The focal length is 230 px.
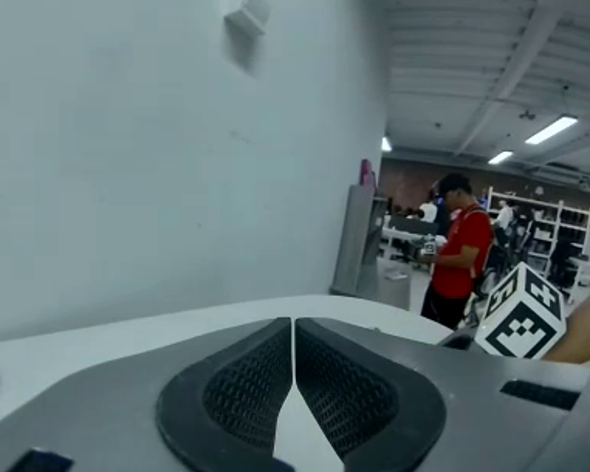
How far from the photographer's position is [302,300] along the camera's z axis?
49.8cm

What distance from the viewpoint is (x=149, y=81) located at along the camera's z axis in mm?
265

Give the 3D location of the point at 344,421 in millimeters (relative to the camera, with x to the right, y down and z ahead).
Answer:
(19, 71, 78)

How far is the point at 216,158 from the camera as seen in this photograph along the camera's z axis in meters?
0.428

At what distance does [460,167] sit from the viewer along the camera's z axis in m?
3.981

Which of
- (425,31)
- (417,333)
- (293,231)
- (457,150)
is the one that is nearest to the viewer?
(417,333)

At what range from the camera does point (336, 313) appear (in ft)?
1.538

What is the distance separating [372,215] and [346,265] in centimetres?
35.3

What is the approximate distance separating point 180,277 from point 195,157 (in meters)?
0.231

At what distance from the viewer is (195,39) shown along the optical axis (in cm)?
29.9

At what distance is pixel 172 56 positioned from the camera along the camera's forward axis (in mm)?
278

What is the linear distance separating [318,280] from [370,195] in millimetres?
544

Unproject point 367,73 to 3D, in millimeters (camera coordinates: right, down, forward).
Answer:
(462, -994, 1210)

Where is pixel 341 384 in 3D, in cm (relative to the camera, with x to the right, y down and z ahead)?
(1.7, 5.6, 8.1)

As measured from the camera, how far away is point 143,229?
0.334 meters

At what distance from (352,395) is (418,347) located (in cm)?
3.0

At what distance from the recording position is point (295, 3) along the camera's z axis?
1.561 ft

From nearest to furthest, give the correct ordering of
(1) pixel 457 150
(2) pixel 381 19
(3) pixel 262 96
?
(3) pixel 262 96 < (2) pixel 381 19 < (1) pixel 457 150

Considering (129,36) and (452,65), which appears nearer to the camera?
(129,36)

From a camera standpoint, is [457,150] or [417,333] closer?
[417,333]

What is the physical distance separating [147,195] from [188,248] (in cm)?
13.4

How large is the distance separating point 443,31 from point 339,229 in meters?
2.094

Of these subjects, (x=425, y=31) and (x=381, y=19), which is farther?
(x=425, y=31)
